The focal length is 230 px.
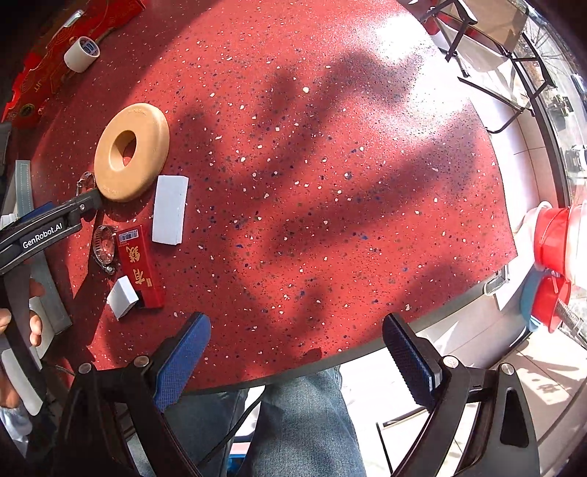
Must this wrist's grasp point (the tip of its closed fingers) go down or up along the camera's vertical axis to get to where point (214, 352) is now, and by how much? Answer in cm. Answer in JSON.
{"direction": "down", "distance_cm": 5.0}

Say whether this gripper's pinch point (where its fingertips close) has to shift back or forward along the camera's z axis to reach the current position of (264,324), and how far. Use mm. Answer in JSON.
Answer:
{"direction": "forward", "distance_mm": 36}

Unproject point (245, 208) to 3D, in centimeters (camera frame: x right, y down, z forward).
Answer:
(-3.4, -2.9, 15.1)

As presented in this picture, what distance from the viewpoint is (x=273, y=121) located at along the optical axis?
5.52 inches

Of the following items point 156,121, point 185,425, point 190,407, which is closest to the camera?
point 156,121

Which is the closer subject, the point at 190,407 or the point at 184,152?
the point at 184,152

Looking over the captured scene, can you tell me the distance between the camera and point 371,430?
83.7 cm

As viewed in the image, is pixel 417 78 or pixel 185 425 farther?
pixel 185 425

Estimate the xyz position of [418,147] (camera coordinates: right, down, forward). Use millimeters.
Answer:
(92, -77, 139)

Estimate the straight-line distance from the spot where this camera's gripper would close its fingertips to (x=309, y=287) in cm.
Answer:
3.3

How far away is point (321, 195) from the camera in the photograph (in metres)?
0.148

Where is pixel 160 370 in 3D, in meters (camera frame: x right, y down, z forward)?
(-0.049, 0.044, 0.063)

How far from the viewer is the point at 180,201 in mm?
144

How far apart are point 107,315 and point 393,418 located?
4.051 ft

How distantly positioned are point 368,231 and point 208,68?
184mm

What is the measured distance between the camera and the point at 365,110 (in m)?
0.136

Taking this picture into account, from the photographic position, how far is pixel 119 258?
16.0cm

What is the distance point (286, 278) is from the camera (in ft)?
0.519

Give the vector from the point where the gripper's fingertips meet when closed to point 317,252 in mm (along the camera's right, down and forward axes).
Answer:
(14, -35, 25)

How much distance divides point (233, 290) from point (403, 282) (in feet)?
0.419

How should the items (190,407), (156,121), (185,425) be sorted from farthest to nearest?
(190,407)
(185,425)
(156,121)

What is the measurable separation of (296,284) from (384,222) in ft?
0.249

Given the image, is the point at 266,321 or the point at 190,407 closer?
the point at 266,321

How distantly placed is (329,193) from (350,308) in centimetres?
8.4

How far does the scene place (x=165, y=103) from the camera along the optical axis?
136 mm

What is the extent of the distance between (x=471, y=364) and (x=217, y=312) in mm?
1251

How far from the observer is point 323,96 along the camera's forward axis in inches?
5.34
